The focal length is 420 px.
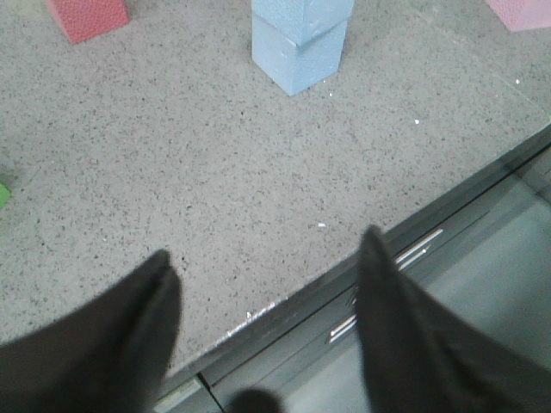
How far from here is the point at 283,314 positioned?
0.319 meters

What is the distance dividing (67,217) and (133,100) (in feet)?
0.398

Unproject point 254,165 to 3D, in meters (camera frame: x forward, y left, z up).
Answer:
(0.346, 0.018, 0.018)

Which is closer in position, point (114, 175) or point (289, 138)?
point (114, 175)

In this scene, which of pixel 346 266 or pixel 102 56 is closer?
pixel 346 266

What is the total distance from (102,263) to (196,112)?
0.495 feet

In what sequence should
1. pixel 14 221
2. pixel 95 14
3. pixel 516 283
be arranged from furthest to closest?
1. pixel 516 283
2. pixel 95 14
3. pixel 14 221

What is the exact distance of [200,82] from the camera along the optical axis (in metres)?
0.393

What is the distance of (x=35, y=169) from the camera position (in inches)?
13.27

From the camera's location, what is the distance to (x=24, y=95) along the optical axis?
1.240 feet

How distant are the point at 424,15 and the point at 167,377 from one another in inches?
16.67

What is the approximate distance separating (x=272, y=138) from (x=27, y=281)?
8.22 inches

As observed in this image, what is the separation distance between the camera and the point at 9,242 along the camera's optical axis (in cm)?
30.4

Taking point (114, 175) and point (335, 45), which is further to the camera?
point (335, 45)

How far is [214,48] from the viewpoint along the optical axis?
41.7 cm

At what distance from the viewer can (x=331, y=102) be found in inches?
15.14

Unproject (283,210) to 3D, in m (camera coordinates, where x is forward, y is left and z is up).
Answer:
(0.325, -0.006, -0.018)

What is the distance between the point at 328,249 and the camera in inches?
12.13

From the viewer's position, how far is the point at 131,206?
322 millimetres

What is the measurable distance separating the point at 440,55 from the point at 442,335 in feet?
1.323

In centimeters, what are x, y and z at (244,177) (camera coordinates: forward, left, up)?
(33.9, 2.5, 0.8)

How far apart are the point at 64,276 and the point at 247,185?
14.4 centimetres

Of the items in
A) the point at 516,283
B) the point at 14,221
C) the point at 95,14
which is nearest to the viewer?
the point at 14,221
